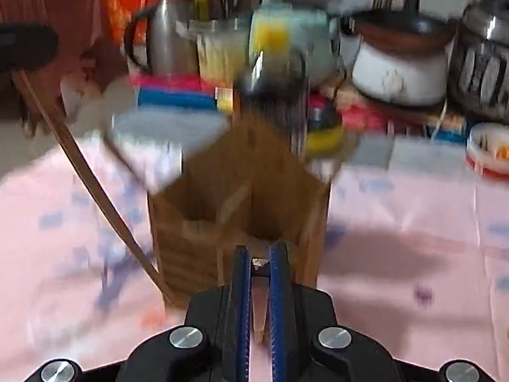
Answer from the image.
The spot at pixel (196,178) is 4.8 in above the table.
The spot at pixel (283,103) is 7.5 in above the table.
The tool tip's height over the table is 9.2 in.
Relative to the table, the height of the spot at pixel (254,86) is 7.9 in.
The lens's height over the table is 12.8 in.
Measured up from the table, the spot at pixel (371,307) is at 0.0 in.
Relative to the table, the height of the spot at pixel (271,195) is 4.8 in.
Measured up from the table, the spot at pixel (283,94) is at 7.7 in.
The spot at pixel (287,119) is 6.8 in above the table.
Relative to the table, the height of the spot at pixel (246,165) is 5.7 in.
